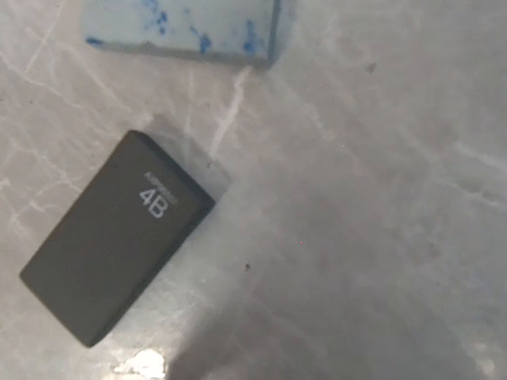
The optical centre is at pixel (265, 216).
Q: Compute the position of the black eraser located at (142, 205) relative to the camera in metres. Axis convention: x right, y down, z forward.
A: (-0.027, -0.001, 0.093)
